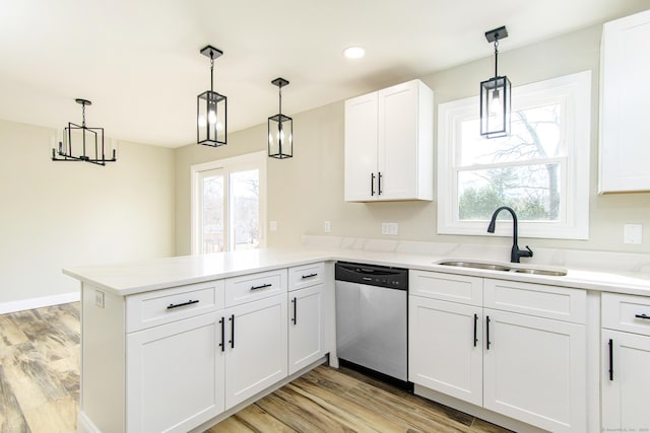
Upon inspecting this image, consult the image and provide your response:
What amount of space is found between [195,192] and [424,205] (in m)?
3.83

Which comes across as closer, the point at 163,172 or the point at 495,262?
the point at 495,262

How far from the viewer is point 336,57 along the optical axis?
2.43 m

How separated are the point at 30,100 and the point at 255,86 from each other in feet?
7.77

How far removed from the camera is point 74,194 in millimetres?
4496

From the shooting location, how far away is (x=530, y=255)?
2.15m

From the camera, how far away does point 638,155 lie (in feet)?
5.47

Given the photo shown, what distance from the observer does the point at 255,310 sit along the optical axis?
6.59 feet

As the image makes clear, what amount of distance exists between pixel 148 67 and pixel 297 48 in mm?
1225

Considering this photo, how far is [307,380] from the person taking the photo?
2.40 m

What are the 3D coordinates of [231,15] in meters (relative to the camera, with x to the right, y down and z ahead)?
(-0.56, -1.20, 1.92)

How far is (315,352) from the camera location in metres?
2.49

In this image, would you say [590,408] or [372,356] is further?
[372,356]

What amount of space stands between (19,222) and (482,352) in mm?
5291

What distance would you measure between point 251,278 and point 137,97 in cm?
243

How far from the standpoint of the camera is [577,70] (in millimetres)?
2088

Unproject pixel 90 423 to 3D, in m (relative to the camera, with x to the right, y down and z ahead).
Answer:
(-1.25, 1.10, 1.71)

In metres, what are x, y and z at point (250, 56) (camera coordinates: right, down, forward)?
(-0.56, -1.20, 2.40)

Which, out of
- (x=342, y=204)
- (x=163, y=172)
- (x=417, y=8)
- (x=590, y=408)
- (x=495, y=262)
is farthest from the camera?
(x=163, y=172)

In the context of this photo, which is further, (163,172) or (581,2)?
(163,172)

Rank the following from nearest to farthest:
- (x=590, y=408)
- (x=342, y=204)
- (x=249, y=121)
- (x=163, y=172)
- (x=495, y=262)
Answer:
(x=590, y=408) < (x=495, y=262) < (x=342, y=204) < (x=249, y=121) < (x=163, y=172)

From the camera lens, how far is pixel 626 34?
1690 millimetres

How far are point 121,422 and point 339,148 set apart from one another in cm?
270
